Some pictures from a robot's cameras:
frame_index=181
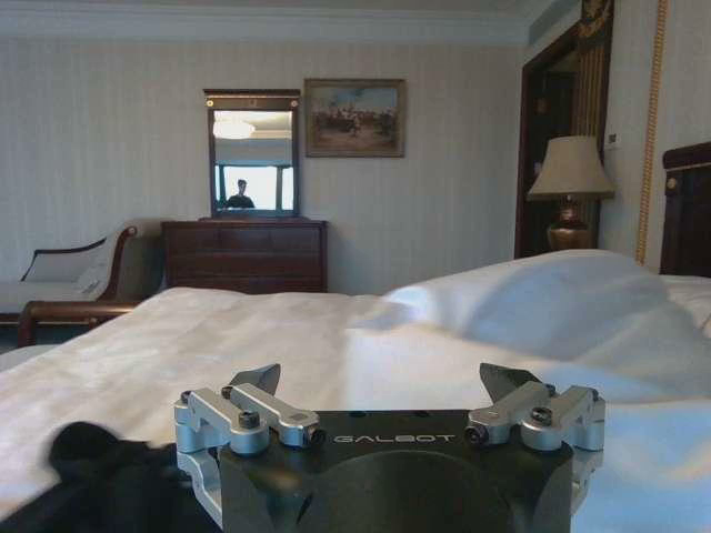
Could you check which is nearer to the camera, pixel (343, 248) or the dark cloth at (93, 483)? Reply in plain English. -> Comparing pixel (343, 248) and the dark cloth at (93, 483), the smaller distance from the camera belongs to the dark cloth at (93, 483).
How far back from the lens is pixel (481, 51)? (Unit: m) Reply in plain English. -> Judging by eye, pixel (481, 51) is 3.47 m from the camera.
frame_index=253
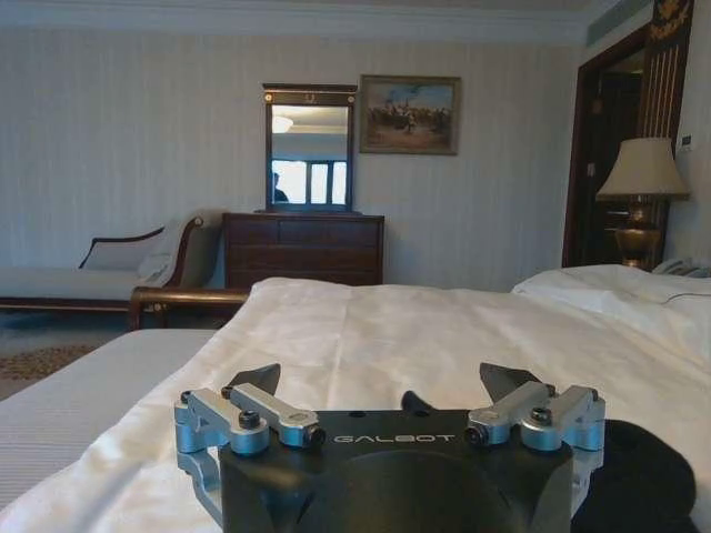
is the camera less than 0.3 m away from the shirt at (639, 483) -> nope
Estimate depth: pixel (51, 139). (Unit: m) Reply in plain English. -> The depth of pixel (51, 139) is 3.49 m.
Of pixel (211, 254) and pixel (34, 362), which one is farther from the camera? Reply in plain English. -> Of pixel (34, 362) and pixel (211, 254), the more remote from the camera is pixel (211, 254).
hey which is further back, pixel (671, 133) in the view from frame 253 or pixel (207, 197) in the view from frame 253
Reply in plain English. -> Out of pixel (671, 133) in the view from frame 253 and pixel (207, 197) in the view from frame 253, the one further from the camera is pixel (207, 197) in the view from frame 253.
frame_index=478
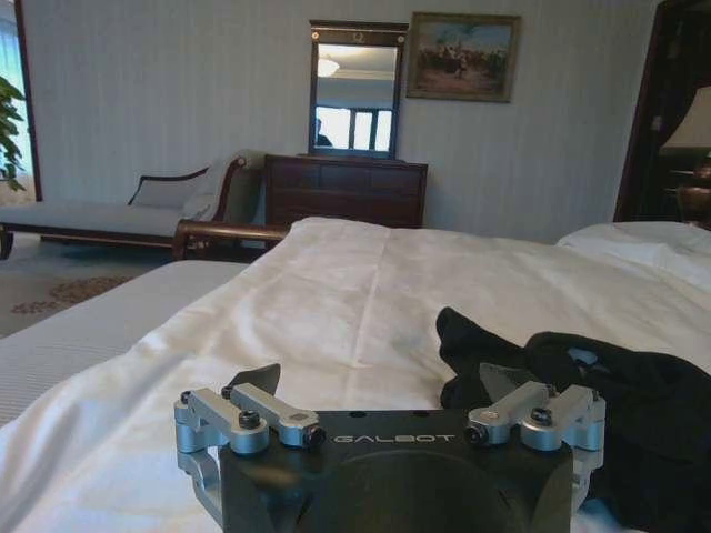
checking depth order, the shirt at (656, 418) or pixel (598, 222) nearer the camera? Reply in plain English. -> In the depth comparison of the shirt at (656, 418) and pixel (598, 222), the closer one is the shirt at (656, 418).
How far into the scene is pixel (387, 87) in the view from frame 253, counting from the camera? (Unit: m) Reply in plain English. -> The z-distance from the camera to pixel (387, 87) in the view from frame 253 is 3.48 m.
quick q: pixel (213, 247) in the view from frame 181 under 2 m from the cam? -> nope
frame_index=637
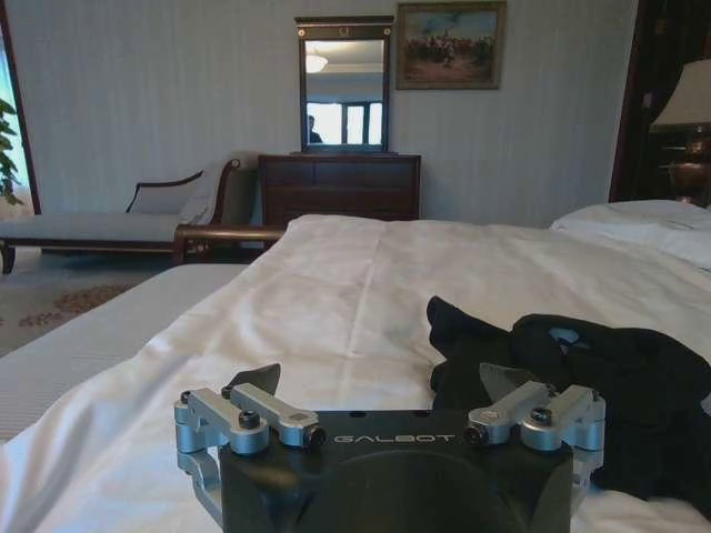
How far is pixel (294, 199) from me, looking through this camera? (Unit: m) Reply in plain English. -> In camera coordinates, pixel (294, 199) has a depth of 3.19 m.
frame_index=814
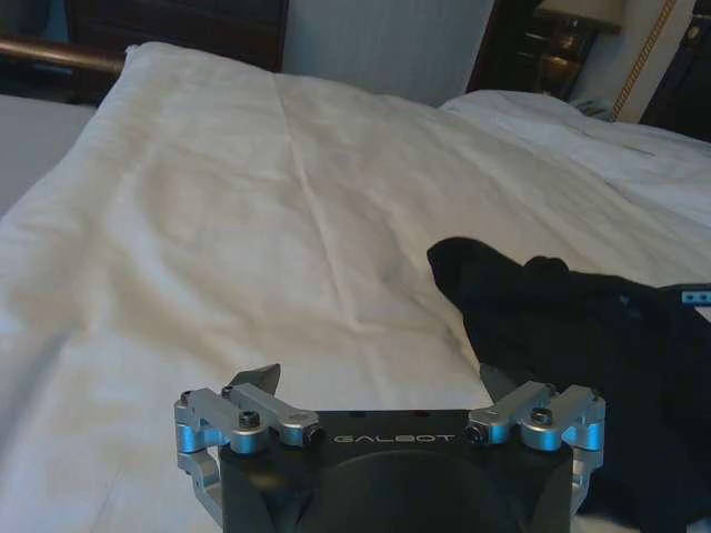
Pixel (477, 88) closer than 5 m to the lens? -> yep
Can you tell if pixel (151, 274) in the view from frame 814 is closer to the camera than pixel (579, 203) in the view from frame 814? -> yep
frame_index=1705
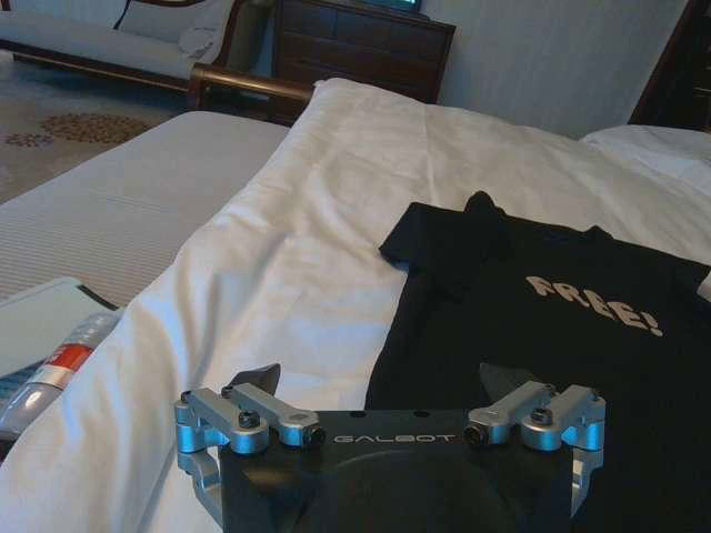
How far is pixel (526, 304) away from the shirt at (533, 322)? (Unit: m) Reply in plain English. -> From pixel (526, 304) to the shirt at (533, 322) it is 0.03 m.
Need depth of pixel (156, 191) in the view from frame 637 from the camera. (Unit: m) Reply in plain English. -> The distance between the lens and pixel (156, 191) in the view from frame 637 is 3.61 m.
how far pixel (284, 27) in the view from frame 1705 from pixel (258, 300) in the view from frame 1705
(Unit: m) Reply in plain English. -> The Euclidean distance from pixel (284, 27) in the view from frame 1705 to pixel (258, 300) in the view from frame 1705 measures 2.91 m.
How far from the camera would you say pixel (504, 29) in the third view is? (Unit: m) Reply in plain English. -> The camera depth at pixel (504, 29) in the third view is 3.25 m.
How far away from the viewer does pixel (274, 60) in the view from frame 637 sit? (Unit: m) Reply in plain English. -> The depth of pixel (274, 60) in the view from frame 637 is 3.41 m.
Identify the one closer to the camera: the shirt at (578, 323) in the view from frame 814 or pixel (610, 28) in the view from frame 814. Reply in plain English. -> Between the shirt at (578, 323) in the view from frame 814 and pixel (610, 28) in the view from frame 814, the one more in the foreground is the shirt at (578, 323) in the view from frame 814.
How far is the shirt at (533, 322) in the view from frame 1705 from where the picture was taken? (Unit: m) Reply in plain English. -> The shirt at (533, 322) in the view from frame 1705 has a depth from the camera of 0.46 m.
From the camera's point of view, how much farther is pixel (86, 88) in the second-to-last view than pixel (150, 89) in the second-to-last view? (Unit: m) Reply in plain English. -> The distance from the camera to pixel (86, 88) in the second-to-last view minus the distance to pixel (150, 89) in the second-to-last view comes out to 1.66 m.
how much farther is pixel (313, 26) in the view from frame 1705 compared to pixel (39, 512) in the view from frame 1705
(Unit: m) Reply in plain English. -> The distance from the camera to pixel (313, 26) in the view from frame 1705 exceeds that to pixel (39, 512) in the view from frame 1705 by 2.57 m.
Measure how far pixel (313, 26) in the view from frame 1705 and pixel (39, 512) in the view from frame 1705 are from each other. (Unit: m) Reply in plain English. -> Going straight from pixel (313, 26) in the view from frame 1705 to pixel (39, 512) in the view from frame 1705 covers 3.09 m.
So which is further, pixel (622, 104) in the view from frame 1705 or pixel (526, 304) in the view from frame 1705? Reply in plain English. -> Between pixel (526, 304) in the view from frame 1705 and pixel (622, 104) in the view from frame 1705, the one that lies farther from the camera is pixel (622, 104) in the view from frame 1705.
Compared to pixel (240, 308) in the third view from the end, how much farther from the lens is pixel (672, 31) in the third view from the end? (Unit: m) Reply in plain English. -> The difference in camera distance, pixel (672, 31) in the third view from the end minus pixel (240, 308) in the third view from the end, is 2.29 m.
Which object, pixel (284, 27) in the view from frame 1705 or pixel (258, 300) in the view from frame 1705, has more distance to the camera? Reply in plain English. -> Out of pixel (284, 27) in the view from frame 1705 and pixel (258, 300) in the view from frame 1705, the one further from the camera is pixel (284, 27) in the view from frame 1705.
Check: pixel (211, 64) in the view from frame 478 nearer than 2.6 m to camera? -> nope
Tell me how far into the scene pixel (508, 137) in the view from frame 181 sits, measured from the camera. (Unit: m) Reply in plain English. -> In camera coordinates, pixel (508, 137) in the view from frame 181 has a depth of 3.56 m.
